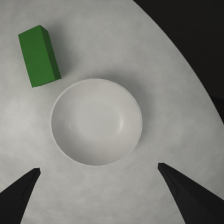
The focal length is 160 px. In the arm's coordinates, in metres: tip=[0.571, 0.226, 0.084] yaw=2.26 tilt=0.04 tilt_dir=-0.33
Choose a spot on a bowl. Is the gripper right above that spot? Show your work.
Bowl: pixel (95, 122)
Where the gripper would land: (100, 120)
Offset right in the picture: about -0.007 m
Offset up in the picture: about -0.004 m
Picture right, in the arm's axes = (cos(yaw), sin(yaw)) = (cos(2.26), sin(2.26)) = (-0.636, 0.772)
Picture up, in the arm's axes = (-sin(yaw), cos(yaw)) = (-0.772, -0.636)
Move = offset right * picture right + offset up * picture up = -0.007 * (-0.636, 0.772) + (-0.004) * (-0.772, -0.636) = (0.008, -0.003) m
Goal = tip + move = (0.571, 0.226) + (0.008, -0.003) = (0.579, 0.223) m
Length of the move = sqrt(0.008^2 + (-0.003)^2) = 0.009 m
Lined up (within 0.02 m)? 0.009 < 0.02, so yes
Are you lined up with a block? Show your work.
Block: pixel (39, 56)
Where the gripper would land: (100, 120)
Offset right in the picture: about -0.083 m
Offset up in the picture: about 0.106 m
Picture right, in the arm's axes = (cos(yaw), sin(yaw)) = (cos(2.26), sin(2.26)) = (-0.636, 0.772)
Picture up, in the arm's axes = (-sin(yaw), cos(yaw)) = (-0.772, -0.636)
Move = offset right * picture right + offset up * picture up = -0.083 * (-0.636, 0.772) + 0.106 * (-0.772, -0.636) = (-0.029, -0.131) m
Goal = tip + move = (0.571, 0.226) + (-0.029, -0.131) = (0.542, 0.095) m
Length of the move = sqrt((-0.029)^2 + (-0.131)^2) = 0.134 m
Lined up (within 0.02 m)? 0.134 >= 0.02, so no
